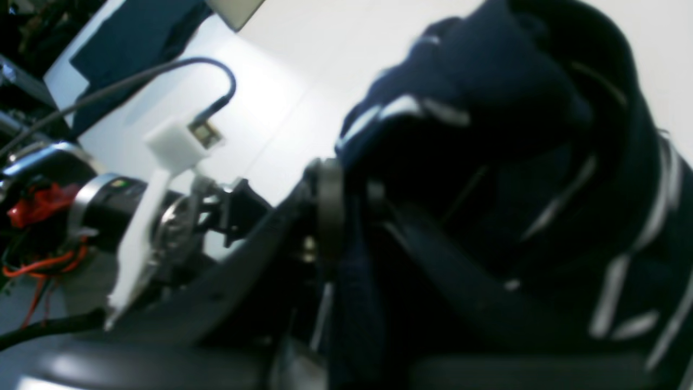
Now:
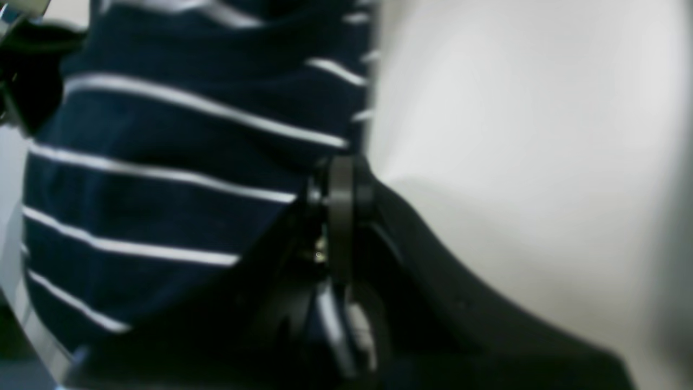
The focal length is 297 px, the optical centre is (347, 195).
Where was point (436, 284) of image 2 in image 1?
on the gripper
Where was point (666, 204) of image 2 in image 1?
out of view
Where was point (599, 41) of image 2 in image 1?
out of view
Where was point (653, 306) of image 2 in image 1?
out of view
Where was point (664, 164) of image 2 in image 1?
out of view
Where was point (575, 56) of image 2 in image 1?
out of view
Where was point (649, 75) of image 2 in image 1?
out of view
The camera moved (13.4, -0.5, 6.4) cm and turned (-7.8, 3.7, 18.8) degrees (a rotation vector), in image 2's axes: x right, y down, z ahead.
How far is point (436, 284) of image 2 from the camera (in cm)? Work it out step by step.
Match in image 1: it moves with the camera, so can't triangulate
Depth by eye ≈ 6.1 cm
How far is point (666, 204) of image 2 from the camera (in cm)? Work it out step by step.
Match in image 1: out of view, so can't triangulate
Depth by eye ≈ 8.6 cm
